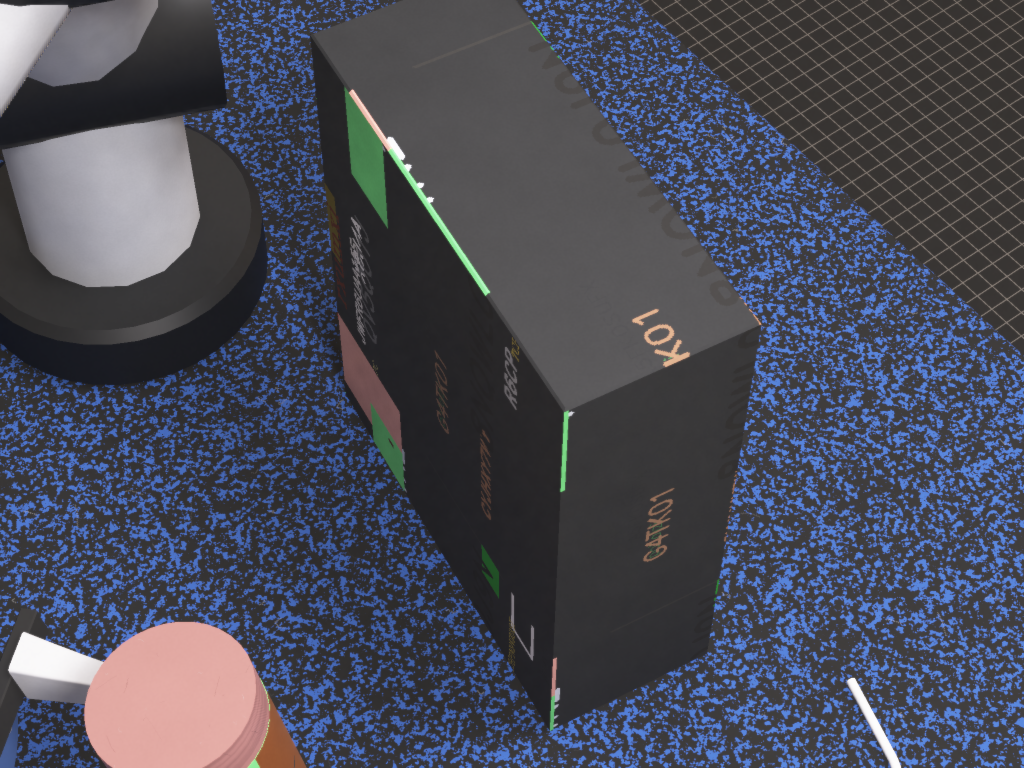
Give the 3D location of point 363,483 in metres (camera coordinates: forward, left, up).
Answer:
(0.842, 0.057, -0.038)

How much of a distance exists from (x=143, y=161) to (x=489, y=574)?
20.0 cm

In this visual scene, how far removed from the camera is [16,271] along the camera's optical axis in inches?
33.71

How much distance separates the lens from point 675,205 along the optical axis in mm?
923

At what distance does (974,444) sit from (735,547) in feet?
0.353

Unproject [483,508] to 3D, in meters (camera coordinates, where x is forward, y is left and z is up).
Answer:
(0.740, 0.010, -0.042)

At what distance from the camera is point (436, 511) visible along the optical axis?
2.637 ft

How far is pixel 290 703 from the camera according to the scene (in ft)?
2.582

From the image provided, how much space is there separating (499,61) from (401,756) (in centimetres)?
25.2

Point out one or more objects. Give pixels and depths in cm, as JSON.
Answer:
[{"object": "box", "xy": [532, 343], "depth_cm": 62.9}]

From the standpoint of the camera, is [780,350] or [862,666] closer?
[862,666]

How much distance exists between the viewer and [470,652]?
2.622 ft

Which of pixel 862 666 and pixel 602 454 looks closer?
pixel 602 454

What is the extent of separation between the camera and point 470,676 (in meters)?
0.794

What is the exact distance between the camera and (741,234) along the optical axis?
0.914 m

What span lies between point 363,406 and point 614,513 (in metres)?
0.192

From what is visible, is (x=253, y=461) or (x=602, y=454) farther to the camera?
(x=253, y=461)

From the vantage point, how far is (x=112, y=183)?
2.639ft
